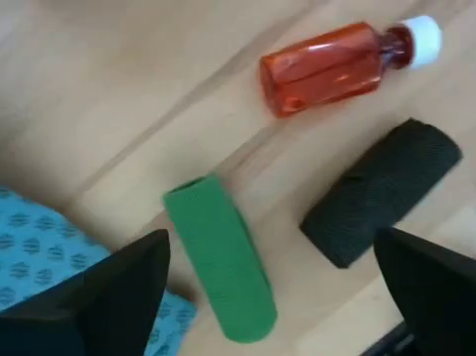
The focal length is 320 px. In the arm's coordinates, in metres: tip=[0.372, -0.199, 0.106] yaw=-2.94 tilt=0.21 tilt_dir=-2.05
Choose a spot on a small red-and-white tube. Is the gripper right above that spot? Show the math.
Small red-and-white tube: pixel (347, 66)
Going straight down, the gripper lands at: (235, 182)
Gap right in the image ≈ 0.061 m
Gap up in the image ≈ 0.069 m
Image right, in the arm's axes = (cos(yaw), sin(yaw)) = (cos(-2.94), sin(-2.94)) = (-0.980, -0.200)
Image up, in the arm's axes = (-sin(yaw), cos(yaw)) = (0.200, -0.980)
Move = gap right · image right + gap up · image up = 0.061 · (-0.980, -0.200) + 0.069 · (0.200, -0.980) = (-0.046, -0.080) m
New position = tip + move = (0.372, -0.199) + (-0.046, -0.080) = (0.326, -0.279) m
Distance to move = √((-0.046)² + (-0.080)²) = 0.092 m
Lined up (within 0.02 m)? 0.092 ≥ 0.02, so no
